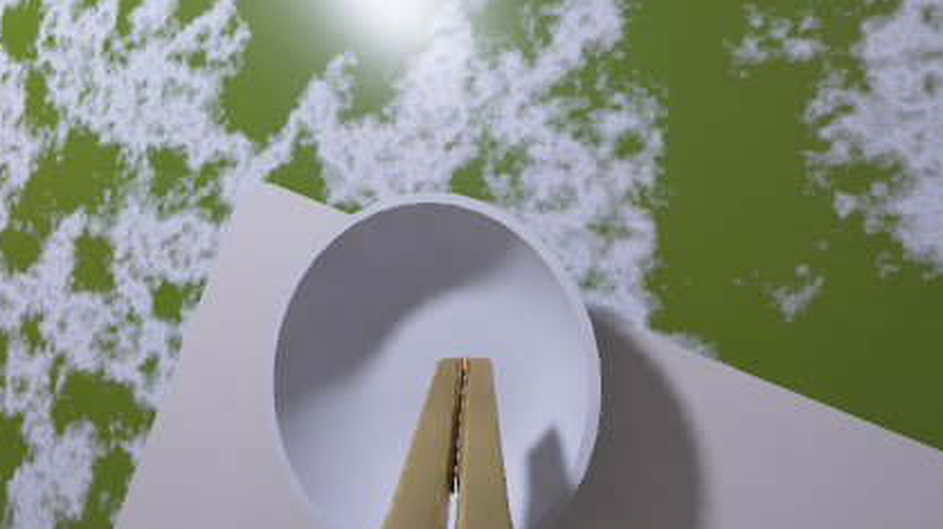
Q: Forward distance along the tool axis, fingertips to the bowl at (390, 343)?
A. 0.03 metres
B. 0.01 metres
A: A
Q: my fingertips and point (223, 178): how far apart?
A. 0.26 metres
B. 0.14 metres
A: B
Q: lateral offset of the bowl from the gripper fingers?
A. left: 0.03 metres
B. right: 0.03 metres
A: A
